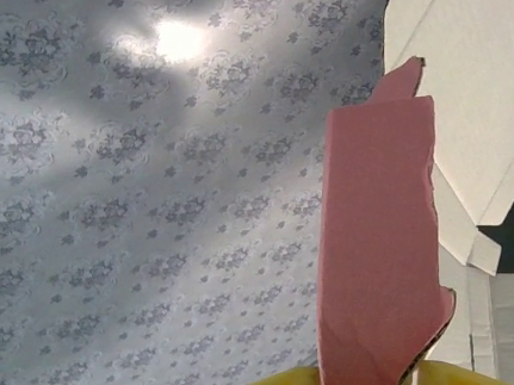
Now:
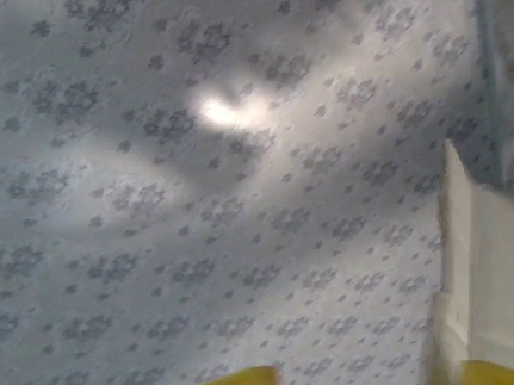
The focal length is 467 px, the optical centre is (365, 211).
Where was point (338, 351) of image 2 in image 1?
[286, 277]
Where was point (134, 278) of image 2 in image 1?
[36, 227]
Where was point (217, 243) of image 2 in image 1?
[125, 181]
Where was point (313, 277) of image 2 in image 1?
[244, 206]
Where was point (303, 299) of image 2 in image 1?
[238, 230]
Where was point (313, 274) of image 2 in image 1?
[243, 203]
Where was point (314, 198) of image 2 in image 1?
[227, 121]
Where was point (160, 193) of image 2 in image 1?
[42, 132]
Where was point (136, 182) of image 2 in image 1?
[6, 122]
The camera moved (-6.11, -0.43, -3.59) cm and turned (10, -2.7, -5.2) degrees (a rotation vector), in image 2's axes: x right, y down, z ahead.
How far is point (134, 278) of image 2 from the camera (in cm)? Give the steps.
In image 1: (36, 227)
Lens distortion: small
Without the rotation = (36, 227) rotated by (-10, 2.7, 5.2) degrees = (59, 279)
Disparity in x = 59 − 134 = -75 px
Pixels from centre = 59 − 365 = -306 px
Depth = (focal length × move right − pixels from centre × move ahead) / disparity = (467 × (-6.11) − (-306) × (-3.59)) / (-75) = (-2853.37 − 1098.54) / (-75) = -3951.91 / (-75) = 52.7 cm
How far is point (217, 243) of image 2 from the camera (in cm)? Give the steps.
In image 1: (125, 181)
Lens distortion: small
Without the rotation = (125, 181) rotated by (-10, 2.7, 5.2) degrees = (152, 242)
Disparity in x = 152 − 217 = -65 px
Pixels from centre = 152 − 365 = -213 px
Depth = (focal length × move right − pixels from centre × move ahead) / disparity = (467 × (-6.11) − (-213) × (-3.59)) / (-65) = (-2853.37 − 764.67) / (-65) = -3618.04 / (-65) = 55.7 cm
